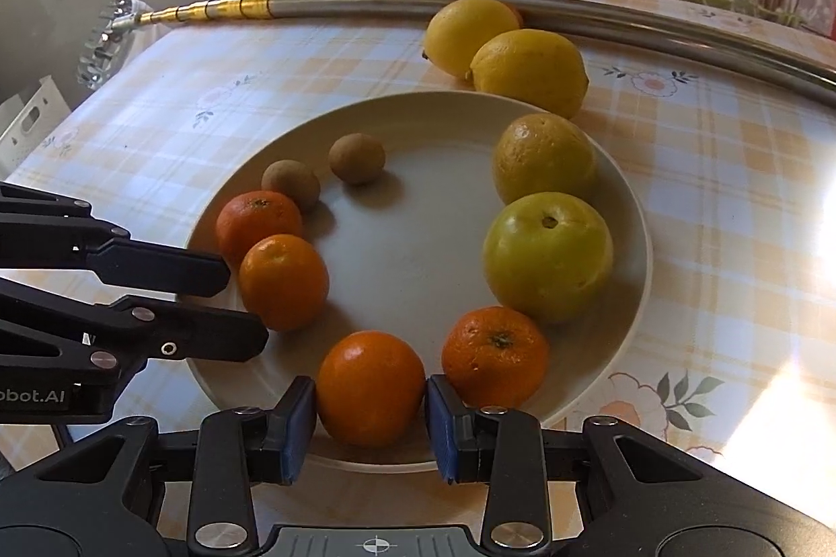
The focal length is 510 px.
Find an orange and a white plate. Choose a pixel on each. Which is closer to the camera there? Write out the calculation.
Orange: at (368, 384), depth ≈ 13.4 cm
White plate: at (399, 242), depth ≈ 22.7 cm
Comparison: 13.4 < 22.7
Answer: orange
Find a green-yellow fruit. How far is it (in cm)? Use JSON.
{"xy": [541, 154], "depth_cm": 18.9}
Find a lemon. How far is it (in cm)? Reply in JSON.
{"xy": [533, 66], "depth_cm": 23.2}
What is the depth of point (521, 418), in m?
0.09
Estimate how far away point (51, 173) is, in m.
0.37
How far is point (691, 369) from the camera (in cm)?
16.2
